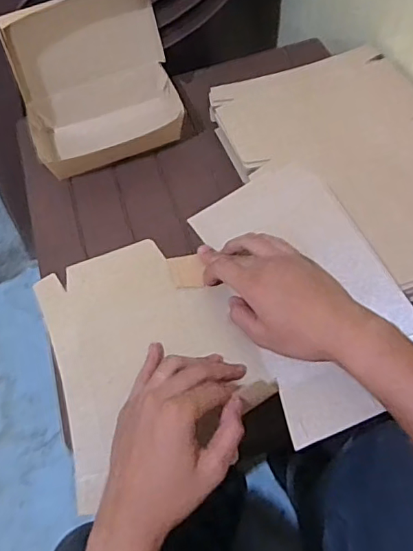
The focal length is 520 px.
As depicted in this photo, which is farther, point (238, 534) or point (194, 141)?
point (238, 534)

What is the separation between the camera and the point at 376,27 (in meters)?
0.678

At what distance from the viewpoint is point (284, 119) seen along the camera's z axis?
0.621 m

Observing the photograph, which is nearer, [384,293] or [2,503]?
[384,293]

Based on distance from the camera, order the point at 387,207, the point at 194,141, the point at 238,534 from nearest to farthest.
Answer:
the point at 387,207, the point at 194,141, the point at 238,534

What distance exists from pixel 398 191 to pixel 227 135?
20.4cm

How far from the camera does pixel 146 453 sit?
398 mm

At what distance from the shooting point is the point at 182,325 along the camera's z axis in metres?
0.527

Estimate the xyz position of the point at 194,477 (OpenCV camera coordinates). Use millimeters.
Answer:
(-10, 144, 401)

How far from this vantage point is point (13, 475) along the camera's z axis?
1.036 meters

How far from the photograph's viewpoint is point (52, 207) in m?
0.600

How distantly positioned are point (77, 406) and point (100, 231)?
0.635 ft

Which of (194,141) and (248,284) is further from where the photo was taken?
(194,141)

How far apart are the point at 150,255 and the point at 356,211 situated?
0.225 meters

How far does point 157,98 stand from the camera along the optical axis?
0.666 meters

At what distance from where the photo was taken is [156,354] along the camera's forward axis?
0.503 meters

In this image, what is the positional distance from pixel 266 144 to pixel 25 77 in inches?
12.12

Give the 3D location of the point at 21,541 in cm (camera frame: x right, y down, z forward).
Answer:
(-34.0, 47.9, 99.6)

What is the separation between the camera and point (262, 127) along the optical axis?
62.1cm

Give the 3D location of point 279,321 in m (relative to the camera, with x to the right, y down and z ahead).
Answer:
(0.061, 0.037, 0.461)

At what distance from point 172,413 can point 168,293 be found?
16.6 centimetres

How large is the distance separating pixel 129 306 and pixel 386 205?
0.955 feet

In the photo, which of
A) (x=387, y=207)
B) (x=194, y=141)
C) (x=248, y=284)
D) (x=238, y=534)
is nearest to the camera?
(x=248, y=284)
